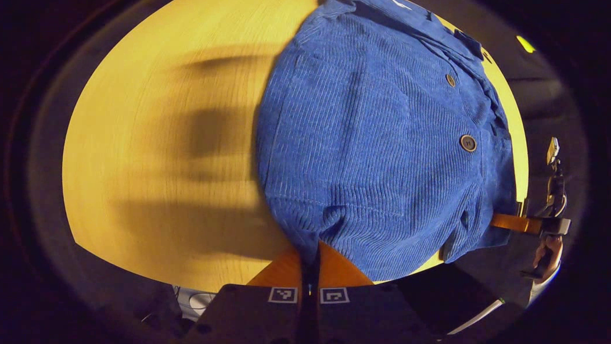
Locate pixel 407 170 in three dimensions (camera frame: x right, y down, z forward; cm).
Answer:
(9.5, -0.3, 15.5)

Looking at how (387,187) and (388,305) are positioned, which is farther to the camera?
(387,187)

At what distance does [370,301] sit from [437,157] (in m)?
0.165

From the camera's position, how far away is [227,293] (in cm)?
6.3

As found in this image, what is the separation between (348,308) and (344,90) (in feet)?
0.543

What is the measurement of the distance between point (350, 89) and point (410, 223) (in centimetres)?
14.7

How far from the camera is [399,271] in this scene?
15.8cm

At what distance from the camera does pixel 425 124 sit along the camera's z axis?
15.5cm

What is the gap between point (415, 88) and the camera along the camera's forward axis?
5.83 inches

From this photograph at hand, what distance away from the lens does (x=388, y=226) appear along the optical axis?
0.145m

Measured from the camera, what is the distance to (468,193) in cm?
16.3

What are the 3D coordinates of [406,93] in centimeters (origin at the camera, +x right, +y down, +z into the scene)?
(9.9, -9.0, 15.0)

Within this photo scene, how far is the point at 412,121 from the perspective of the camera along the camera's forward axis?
6.09 inches

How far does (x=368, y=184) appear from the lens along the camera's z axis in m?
0.150

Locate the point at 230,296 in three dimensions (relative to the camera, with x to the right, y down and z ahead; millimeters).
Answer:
(-35, 63, 61)

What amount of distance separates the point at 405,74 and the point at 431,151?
0.096 meters

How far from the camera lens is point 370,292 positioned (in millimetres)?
65

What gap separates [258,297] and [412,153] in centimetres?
17.5

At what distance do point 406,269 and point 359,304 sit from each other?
15.1 cm
